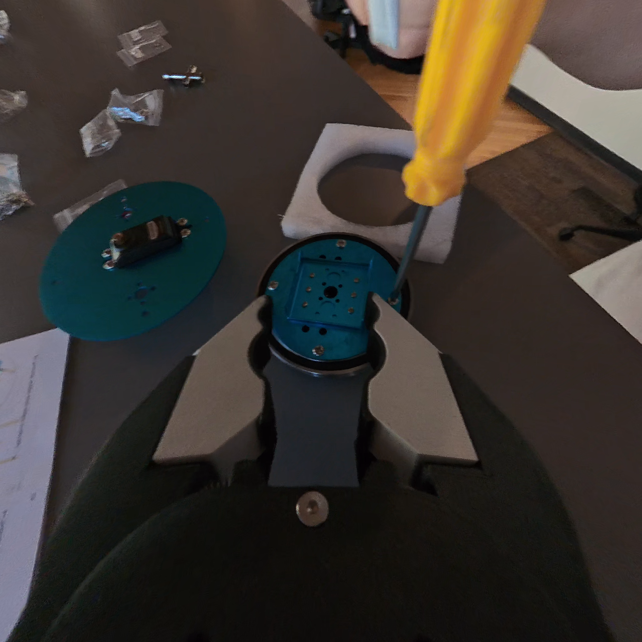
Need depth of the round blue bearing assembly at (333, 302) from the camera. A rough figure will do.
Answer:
154 millimetres.
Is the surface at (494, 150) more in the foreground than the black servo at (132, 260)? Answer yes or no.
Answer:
No.
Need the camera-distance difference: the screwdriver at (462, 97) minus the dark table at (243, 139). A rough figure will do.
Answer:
-199 millimetres.
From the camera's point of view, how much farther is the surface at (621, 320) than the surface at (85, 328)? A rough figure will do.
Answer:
64 millimetres.
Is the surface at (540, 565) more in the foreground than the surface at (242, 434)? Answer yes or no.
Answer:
Yes.
